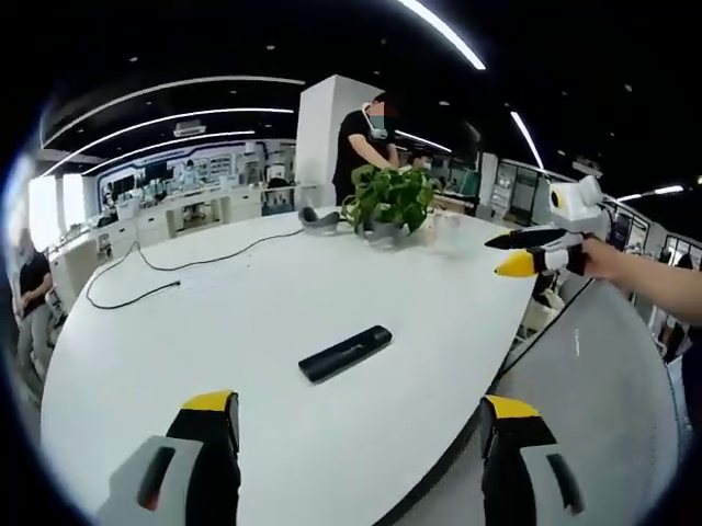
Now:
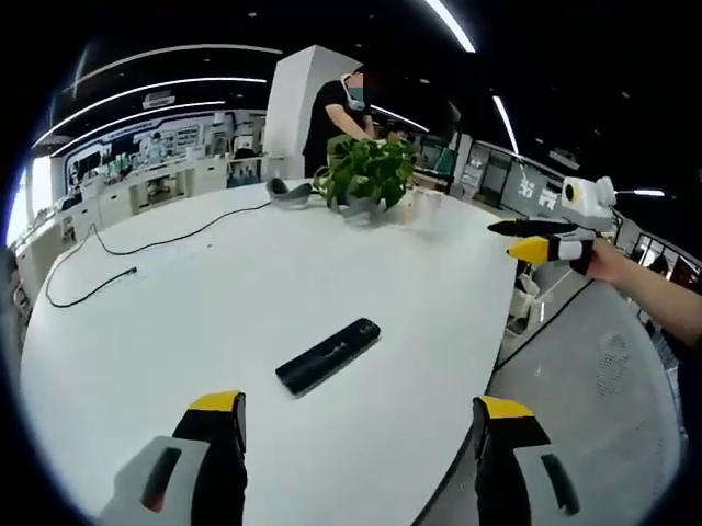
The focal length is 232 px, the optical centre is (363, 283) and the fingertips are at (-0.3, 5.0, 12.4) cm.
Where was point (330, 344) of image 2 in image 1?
[347, 345]
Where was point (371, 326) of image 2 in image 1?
[384, 332]
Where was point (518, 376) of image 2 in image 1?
[521, 376]
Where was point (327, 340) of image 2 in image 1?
[344, 341]
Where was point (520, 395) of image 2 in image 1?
[525, 393]
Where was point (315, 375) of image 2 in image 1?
[333, 367]
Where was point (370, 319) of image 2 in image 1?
[383, 326]
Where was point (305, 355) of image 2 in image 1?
[324, 352]
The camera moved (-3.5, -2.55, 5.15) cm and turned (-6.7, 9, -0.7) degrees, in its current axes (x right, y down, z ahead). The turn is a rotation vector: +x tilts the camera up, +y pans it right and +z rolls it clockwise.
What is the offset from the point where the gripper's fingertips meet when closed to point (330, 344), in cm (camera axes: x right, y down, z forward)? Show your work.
Match in image 1: (347, 345)
Lens distortion: small
Without the rotation = (347, 345) rotated by (6.7, -9, 0.7) degrees = (310, 317)
Disparity in y = 317 − 344 = -27 px
Pixels from centre = 317 − 283 = 34 px
Depth = (focal length × move down − pixels from centre × move ahead) ÷ disparity = (232 × (-2.55) − 34 × 5.15) ÷ (-27) = (-591.6 − 175.1) ÷ (-27) = -766.7 ÷ (-27) = 28.4 cm
Right of the camera ≈ -4.2 cm
Down from the camera ≈ 7.8 cm
From the fingertips = (right, down, depth) − fingertips = (-4.2, 7.8, 28.4) − (-0.3, 5.0, 12.4) = (-3.9, 2.8, 16.0) cm
Between the fingers? no
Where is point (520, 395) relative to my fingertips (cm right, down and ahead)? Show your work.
Match in image 1: (525, 393)
Lens distortion: too large to triangulate
Depth by eye ≈ 22.0 cm
Right of the camera ≈ 20.0 cm
Down from the camera ≈ 14.3 cm
From the fingertips = (right, down, depth) − fingertips = (20.0, 14.3, 22.0) − (-0.3, 5.0, 12.4) = (20.3, 9.3, 9.6) cm
Between the fingers? no
